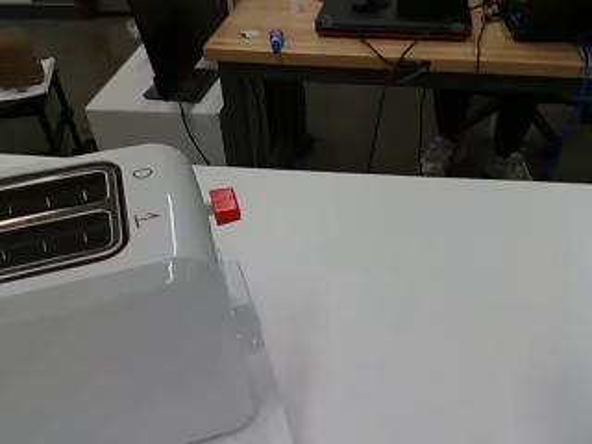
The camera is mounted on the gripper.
What's the length of the vector from the surface at column 383, row 317 to the surface at column 478, row 356? No need to be exact.
10 centimeters
Tell me how far it is between the surface at column 49, row 50 and the surface at column 467, row 415. No need to be exact.
341 centimeters
For this image, determine the depth of the surface at column 49, row 50. No need to be exact.
329 centimeters
How far away does the surface at column 383, row 317 sit from the point where this was shot? No need to be exact.
61 centimeters
Determine the distance from the surface at column 54, row 356 to the surface at column 49, row 211. No need to be exact.
10 centimeters
